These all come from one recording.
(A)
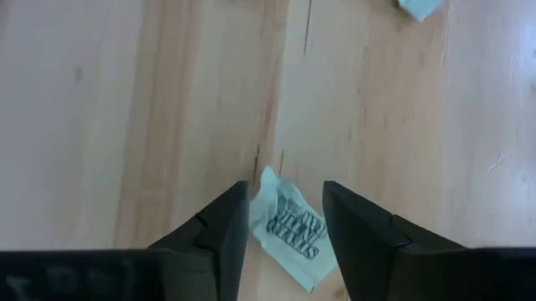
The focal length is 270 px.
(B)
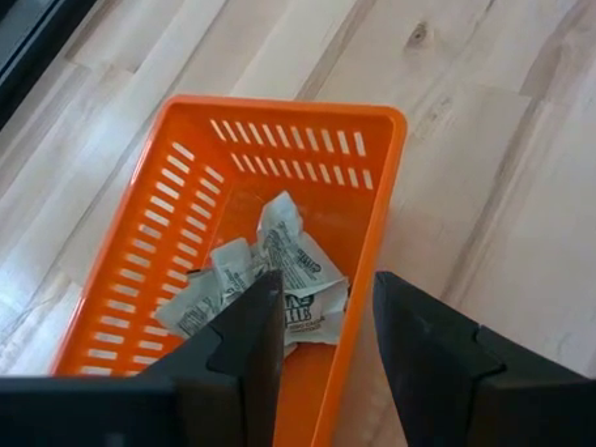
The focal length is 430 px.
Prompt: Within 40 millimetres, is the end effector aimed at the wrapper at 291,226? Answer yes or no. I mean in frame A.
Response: yes

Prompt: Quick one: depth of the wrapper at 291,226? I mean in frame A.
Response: 125 millimetres.

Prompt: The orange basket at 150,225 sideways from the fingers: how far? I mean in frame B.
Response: Around 74 millimetres left.

